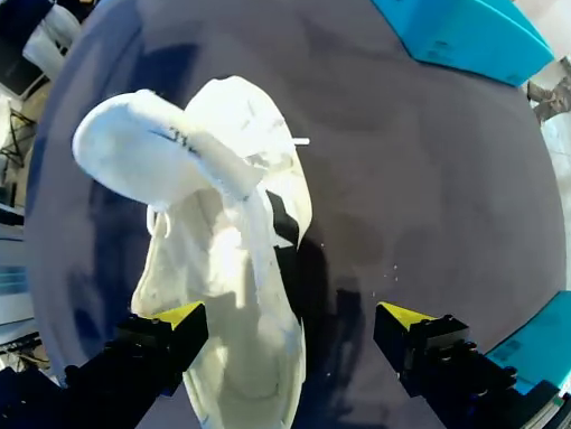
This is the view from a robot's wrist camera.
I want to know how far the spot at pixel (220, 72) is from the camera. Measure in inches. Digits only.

9.0

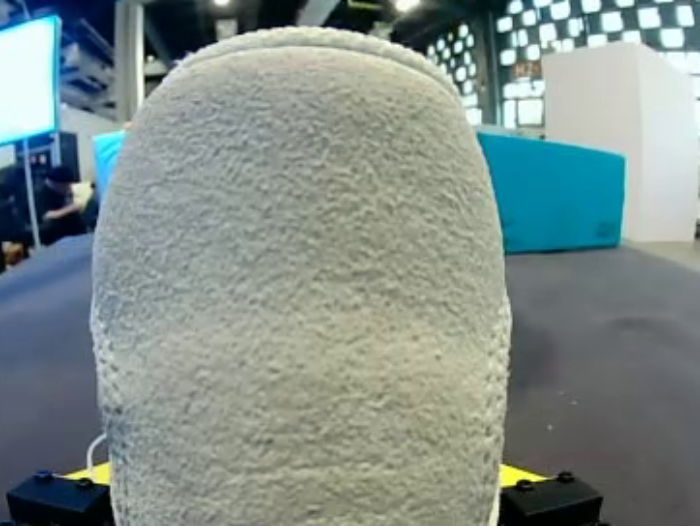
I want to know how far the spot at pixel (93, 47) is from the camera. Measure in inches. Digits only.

175.8

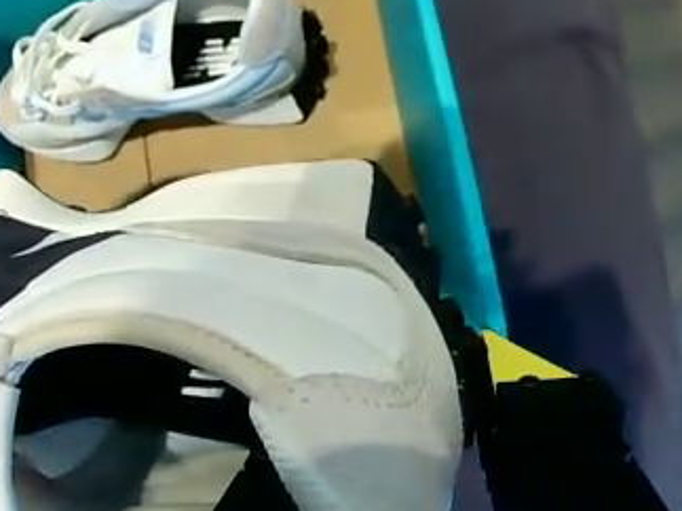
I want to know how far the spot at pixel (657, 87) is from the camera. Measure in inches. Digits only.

12.5

